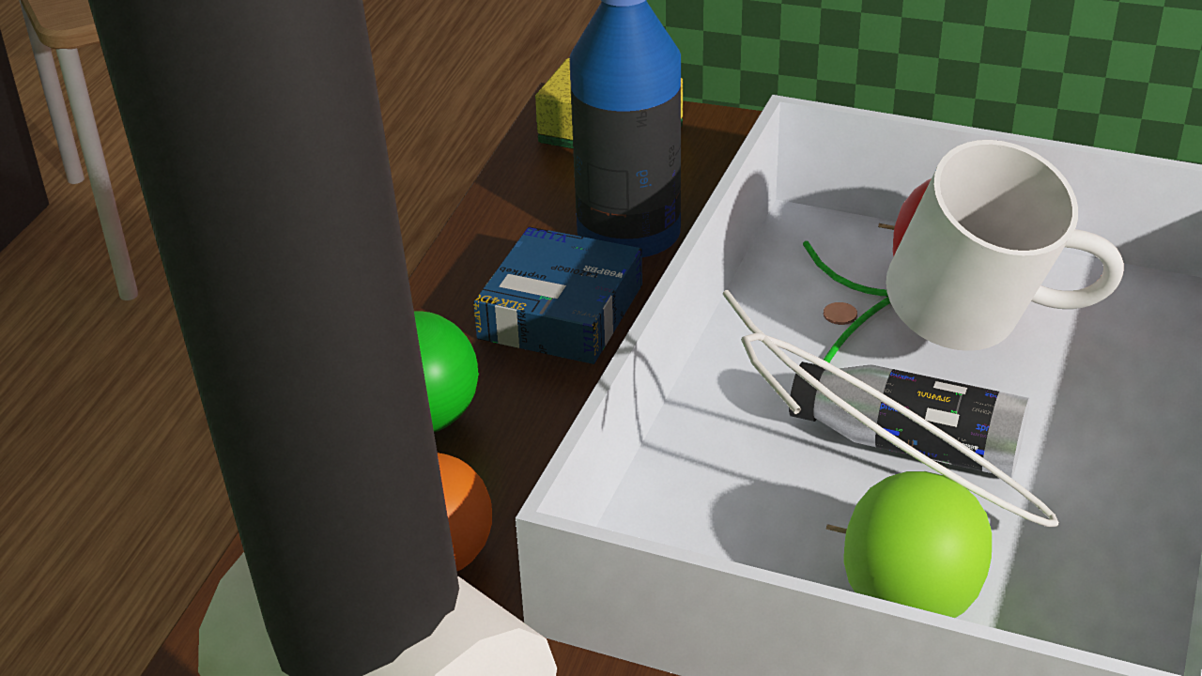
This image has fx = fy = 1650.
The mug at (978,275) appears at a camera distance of 82.5 cm.
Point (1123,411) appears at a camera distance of 89.0 cm.
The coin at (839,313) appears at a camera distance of 96.4 cm.
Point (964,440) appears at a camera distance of 83.3 cm.
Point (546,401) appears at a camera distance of 91.6 cm.
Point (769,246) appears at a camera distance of 102.3 cm.
